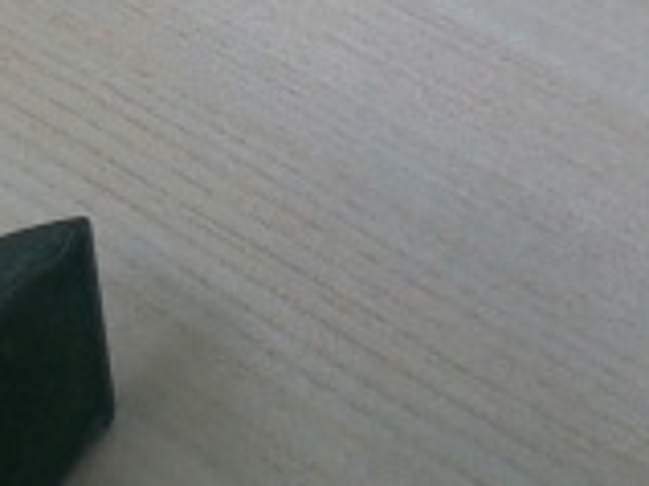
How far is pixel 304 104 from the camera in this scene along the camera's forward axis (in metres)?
0.117

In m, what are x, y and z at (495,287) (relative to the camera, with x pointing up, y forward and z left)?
(-0.005, 0.103, -0.020)

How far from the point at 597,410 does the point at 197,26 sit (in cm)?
7.3

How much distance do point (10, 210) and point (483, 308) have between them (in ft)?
0.196

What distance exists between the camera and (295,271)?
0.108 metres

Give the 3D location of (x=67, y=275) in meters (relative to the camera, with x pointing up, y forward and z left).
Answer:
(-0.003, 0.080, 0.021)

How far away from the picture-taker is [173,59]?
122mm

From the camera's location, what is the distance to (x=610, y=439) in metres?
0.095

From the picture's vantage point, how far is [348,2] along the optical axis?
123 millimetres

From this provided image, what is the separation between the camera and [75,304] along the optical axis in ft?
0.268

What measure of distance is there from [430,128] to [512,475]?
0.044 meters

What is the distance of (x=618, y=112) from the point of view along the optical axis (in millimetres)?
110

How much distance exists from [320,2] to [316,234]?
0.035 meters

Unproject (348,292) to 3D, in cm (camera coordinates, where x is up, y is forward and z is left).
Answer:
(-0.6, 10.6, -0.3)

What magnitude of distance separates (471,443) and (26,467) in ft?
0.147

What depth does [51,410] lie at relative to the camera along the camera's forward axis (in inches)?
3.08

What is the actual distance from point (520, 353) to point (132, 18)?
0.070 m

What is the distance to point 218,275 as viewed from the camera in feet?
0.357

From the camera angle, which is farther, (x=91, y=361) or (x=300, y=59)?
(x=300, y=59)

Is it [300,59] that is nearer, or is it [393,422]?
[393,422]
